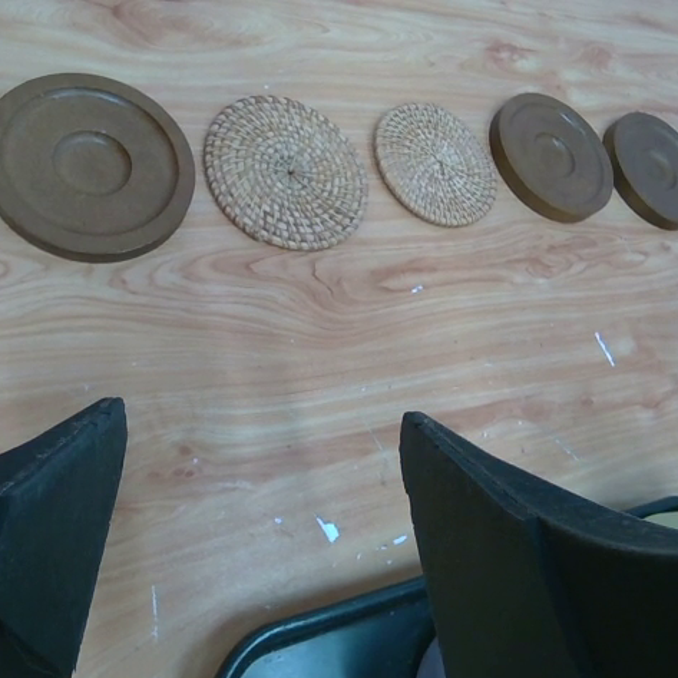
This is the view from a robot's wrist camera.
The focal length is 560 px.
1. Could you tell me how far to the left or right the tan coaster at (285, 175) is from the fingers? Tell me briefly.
0.4 inches right or so.
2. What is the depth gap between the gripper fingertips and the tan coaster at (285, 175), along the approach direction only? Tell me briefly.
The tan coaster at (285, 175): 8.5 inches.
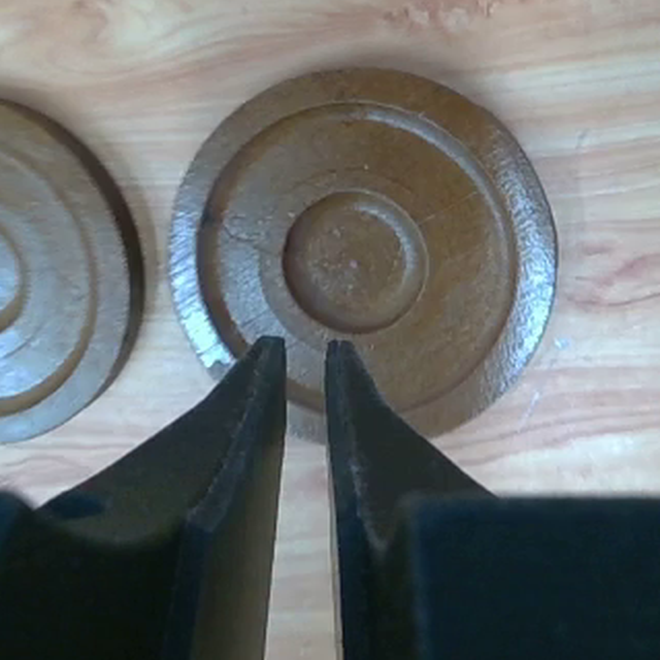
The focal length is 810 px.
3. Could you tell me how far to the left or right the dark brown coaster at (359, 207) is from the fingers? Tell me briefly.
0.5 inches right or so.
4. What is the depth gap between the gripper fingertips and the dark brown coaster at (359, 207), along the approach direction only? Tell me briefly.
The dark brown coaster at (359, 207): 2.9 inches.
